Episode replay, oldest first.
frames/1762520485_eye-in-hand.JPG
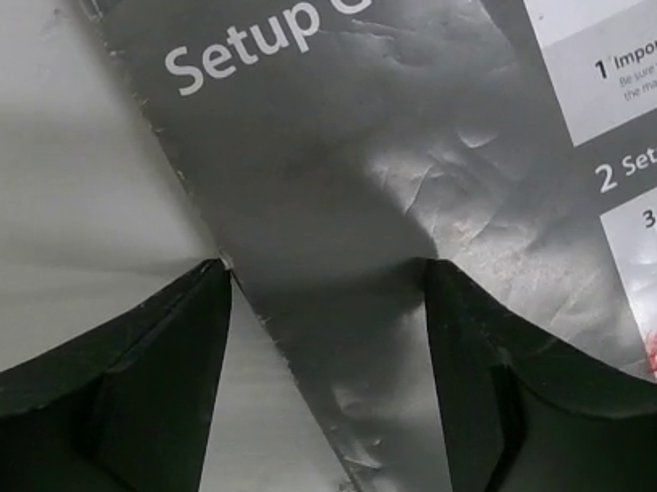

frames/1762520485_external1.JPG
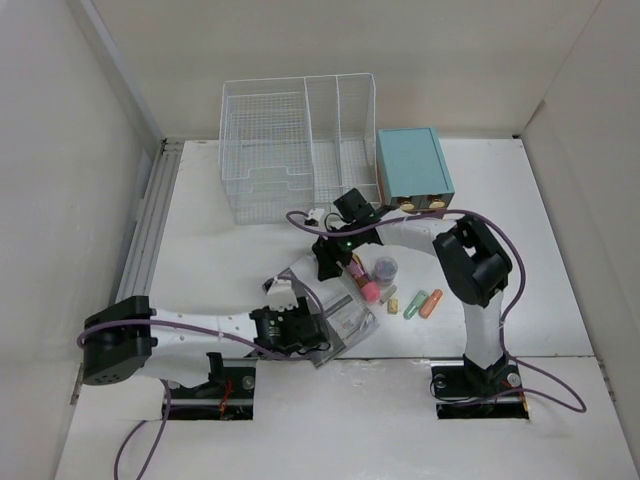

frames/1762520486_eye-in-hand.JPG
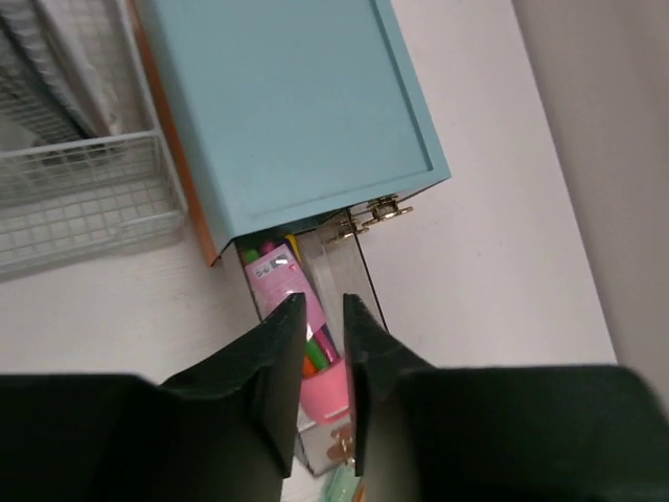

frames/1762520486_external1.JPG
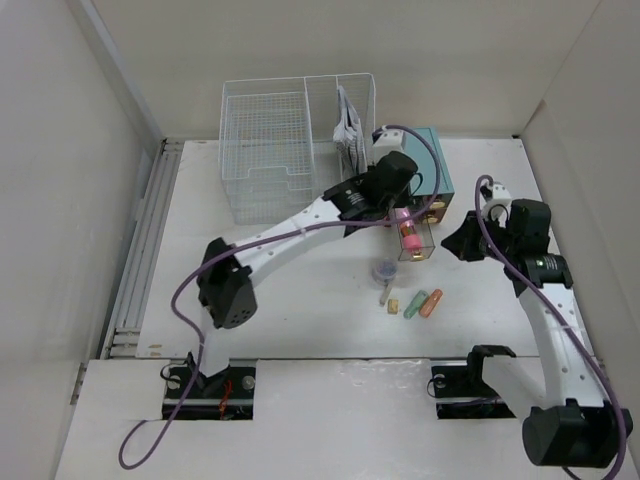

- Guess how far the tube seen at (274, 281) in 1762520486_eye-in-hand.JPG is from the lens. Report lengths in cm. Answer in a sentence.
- The tube seen at (274, 281) in 1762520486_eye-in-hand.JPG sits 25.7 centimetres from the camera.
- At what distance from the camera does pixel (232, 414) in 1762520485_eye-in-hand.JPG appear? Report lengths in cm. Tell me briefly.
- Pixel (232, 414) in 1762520485_eye-in-hand.JPG sits 16.7 centimetres from the camera.
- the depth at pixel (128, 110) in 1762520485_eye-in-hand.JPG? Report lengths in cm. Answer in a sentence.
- The image puts pixel (128, 110) in 1762520485_eye-in-hand.JPG at a depth of 13.9 centimetres.
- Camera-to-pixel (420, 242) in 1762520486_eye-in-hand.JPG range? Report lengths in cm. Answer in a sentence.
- From where the picture was taken, pixel (420, 242) in 1762520486_eye-in-hand.JPG is about 44.9 centimetres away.
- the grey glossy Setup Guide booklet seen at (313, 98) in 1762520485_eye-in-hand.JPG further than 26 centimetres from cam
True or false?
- False
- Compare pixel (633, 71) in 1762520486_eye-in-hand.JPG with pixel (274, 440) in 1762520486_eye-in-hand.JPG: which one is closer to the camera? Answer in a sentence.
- Between pixel (633, 71) in 1762520486_eye-in-hand.JPG and pixel (274, 440) in 1762520486_eye-in-hand.JPG, the one that comes first in depth is pixel (274, 440) in 1762520486_eye-in-hand.JPG.
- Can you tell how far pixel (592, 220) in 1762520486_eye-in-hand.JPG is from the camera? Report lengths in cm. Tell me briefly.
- The depth of pixel (592, 220) in 1762520486_eye-in-hand.JPG is 53.7 centimetres.
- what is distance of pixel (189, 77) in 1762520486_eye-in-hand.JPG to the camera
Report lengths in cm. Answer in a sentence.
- Pixel (189, 77) in 1762520486_eye-in-hand.JPG has a depth from the camera of 23.1 centimetres.
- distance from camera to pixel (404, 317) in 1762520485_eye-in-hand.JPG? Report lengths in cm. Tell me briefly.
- Measured from the camera, pixel (404, 317) in 1762520485_eye-in-hand.JPG is 16.0 centimetres away.
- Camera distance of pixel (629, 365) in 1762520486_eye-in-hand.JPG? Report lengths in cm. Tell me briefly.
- From the lens, pixel (629, 365) in 1762520486_eye-in-hand.JPG is about 53.4 centimetres away.
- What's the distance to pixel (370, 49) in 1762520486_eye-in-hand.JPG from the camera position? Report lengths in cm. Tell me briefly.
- Pixel (370, 49) in 1762520486_eye-in-hand.JPG sits 28.2 centimetres from the camera.
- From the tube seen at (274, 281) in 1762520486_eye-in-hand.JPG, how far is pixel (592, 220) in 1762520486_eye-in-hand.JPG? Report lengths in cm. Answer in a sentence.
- In the real scene, the tube seen at (274, 281) in 1762520486_eye-in-hand.JPG and pixel (592, 220) in 1762520486_eye-in-hand.JPG are separated by 47.5 centimetres, point to point.
